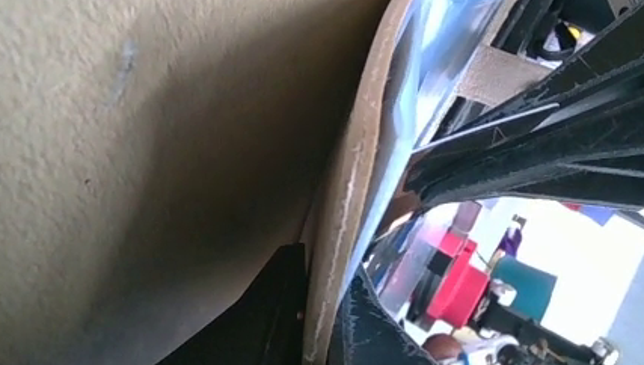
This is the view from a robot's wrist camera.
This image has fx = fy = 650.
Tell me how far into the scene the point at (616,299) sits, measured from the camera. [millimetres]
2692 mm
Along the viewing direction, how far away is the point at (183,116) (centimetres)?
8.4 cm
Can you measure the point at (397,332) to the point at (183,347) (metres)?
0.030 m
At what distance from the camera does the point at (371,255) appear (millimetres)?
322 mm
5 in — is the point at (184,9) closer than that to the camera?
yes
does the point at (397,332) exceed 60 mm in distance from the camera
yes
